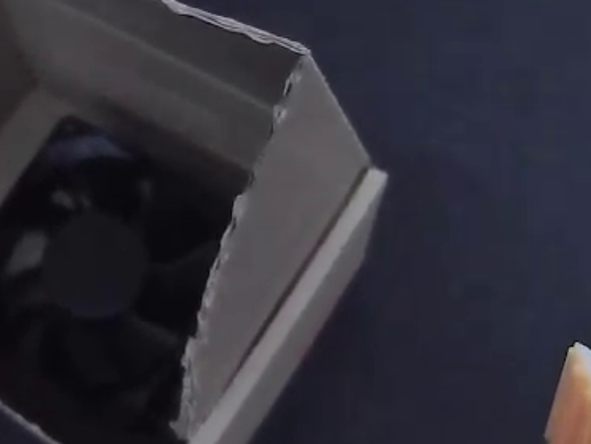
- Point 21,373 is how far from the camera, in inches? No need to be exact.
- 13 in
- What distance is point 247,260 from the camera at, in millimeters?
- 187 mm
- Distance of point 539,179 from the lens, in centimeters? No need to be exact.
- 38 cm
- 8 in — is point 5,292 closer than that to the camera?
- No
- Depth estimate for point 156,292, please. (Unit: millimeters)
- 330 mm
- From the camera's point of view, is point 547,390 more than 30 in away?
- No
